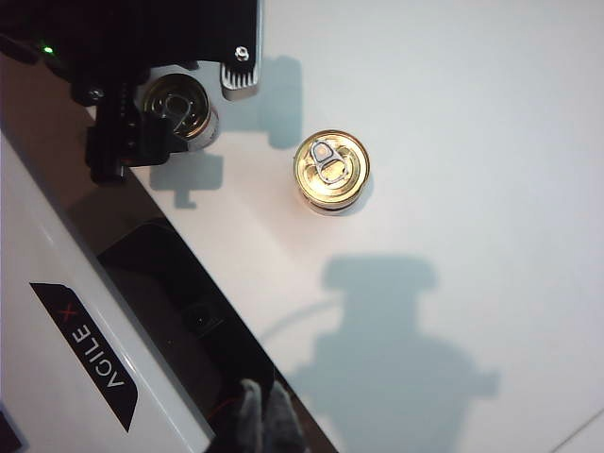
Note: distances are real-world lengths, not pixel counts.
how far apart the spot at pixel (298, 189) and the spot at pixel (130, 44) ~17.7 cm
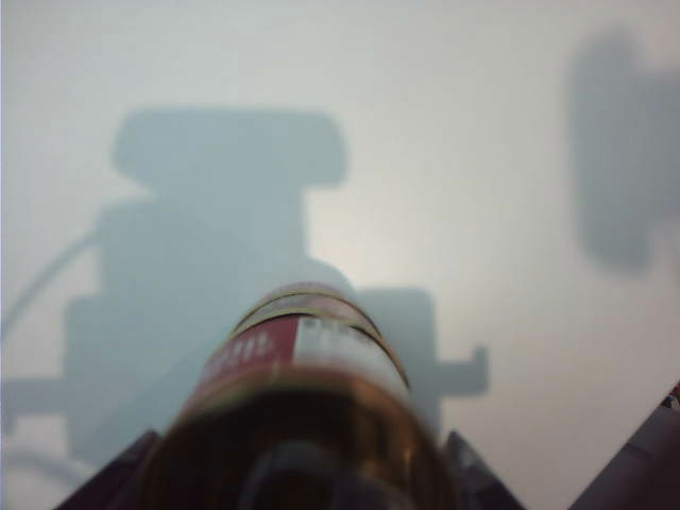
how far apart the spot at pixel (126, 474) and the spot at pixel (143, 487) ~0.6 cm
